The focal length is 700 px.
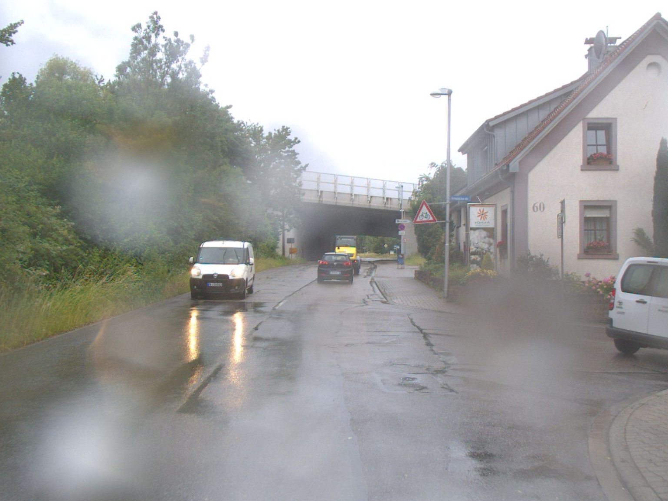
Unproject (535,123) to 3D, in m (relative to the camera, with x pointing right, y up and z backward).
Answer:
(7.71, 4.65, -26.81)

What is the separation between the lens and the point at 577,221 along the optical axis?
23182mm

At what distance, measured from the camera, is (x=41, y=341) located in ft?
38.3

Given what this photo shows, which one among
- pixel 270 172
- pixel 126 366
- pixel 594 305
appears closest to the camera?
pixel 126 366

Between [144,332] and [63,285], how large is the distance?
3821 millimetres

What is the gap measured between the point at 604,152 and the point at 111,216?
17960 mm

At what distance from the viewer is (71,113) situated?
28.2m

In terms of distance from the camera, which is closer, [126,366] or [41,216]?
[126,366]

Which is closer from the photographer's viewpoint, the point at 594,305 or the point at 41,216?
the point at 41,216

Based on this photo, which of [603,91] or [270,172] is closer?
[603,91]

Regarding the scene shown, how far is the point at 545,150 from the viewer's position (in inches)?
916

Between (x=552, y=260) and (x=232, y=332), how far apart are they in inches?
422

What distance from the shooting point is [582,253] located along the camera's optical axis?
23144 millimetres

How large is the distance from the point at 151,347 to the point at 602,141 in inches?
804

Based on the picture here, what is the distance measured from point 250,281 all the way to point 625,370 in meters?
14.7

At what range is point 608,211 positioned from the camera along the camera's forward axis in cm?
2289

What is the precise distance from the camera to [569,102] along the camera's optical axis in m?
22.9

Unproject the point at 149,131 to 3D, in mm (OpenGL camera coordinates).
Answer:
(-7505, 4634, -28595)

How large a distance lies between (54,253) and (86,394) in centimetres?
410

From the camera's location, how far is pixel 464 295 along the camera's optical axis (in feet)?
70.2

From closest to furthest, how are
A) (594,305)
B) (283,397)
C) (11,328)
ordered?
(283,397), (11,328), (594,305)

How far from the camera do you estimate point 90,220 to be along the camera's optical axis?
17.8 metres

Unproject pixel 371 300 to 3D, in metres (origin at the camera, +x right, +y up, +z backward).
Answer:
(1.17, -1.51, -22.04)
